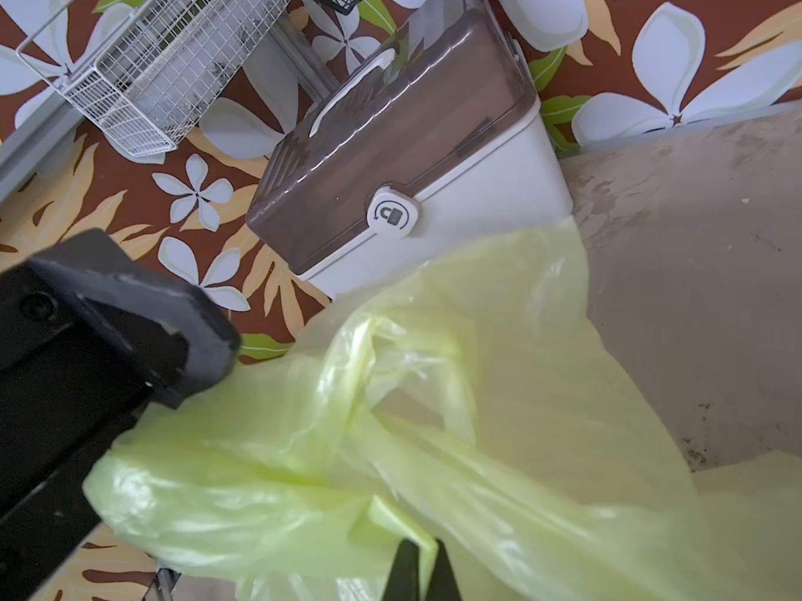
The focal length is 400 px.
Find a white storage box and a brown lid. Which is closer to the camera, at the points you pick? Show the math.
White storage box: pixel (420, 166), depth ≈ 38.4 cm
Brown lid: pixel (428, 107), depth ≈ 34.8 cm
Depths: 34.8 < 38.4
Closer: brown lid
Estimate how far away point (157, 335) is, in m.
0.124
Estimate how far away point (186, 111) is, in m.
0.414
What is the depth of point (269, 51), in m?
0.611
